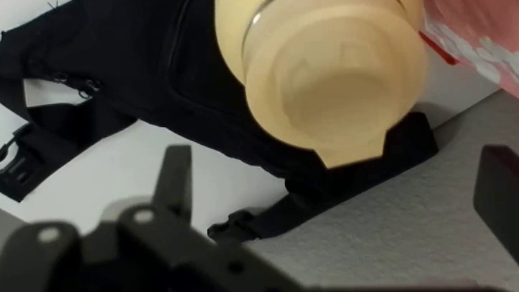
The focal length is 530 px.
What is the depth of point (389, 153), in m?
0.529
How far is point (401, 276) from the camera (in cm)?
48.0
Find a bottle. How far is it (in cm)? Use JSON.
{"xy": [317, 13], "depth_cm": 18.1}
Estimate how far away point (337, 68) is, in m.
0.178
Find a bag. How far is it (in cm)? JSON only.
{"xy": [122, 44], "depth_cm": 38.9}
